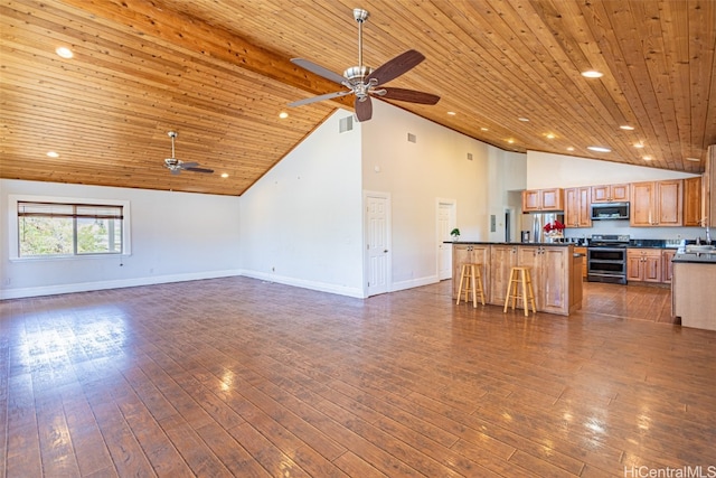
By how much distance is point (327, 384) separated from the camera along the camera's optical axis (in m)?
3.10

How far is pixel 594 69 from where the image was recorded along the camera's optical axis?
3.01 m

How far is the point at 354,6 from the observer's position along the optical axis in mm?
3119

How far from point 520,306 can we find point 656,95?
343 centimetres

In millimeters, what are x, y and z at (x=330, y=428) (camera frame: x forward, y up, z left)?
(2410, -1274, 185)

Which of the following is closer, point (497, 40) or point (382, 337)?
point (497, 40)

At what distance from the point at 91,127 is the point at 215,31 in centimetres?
315

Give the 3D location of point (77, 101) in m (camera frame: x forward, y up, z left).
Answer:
(5.39, 2.07, 4.22)

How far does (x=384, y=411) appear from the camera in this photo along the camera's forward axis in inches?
103

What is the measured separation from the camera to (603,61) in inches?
110

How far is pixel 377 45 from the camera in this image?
3.82 m

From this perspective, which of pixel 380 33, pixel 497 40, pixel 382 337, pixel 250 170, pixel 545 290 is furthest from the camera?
pixel 250 170

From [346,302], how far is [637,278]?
636cm

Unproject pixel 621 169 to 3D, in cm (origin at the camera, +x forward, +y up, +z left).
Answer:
(817, 158, -602)

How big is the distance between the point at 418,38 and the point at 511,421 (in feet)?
10.8

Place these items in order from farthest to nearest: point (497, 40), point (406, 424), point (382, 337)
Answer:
1. point (382, 337)
2. point (497, 40)
3. point (406, 424)

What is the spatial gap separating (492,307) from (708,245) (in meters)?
4.21

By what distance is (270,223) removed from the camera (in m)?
9.39

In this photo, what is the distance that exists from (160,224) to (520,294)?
863cm

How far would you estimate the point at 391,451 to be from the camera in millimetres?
2135

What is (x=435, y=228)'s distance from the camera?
858 cm

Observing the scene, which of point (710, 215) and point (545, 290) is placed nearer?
point (710, 215)

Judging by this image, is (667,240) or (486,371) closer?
(486,371)
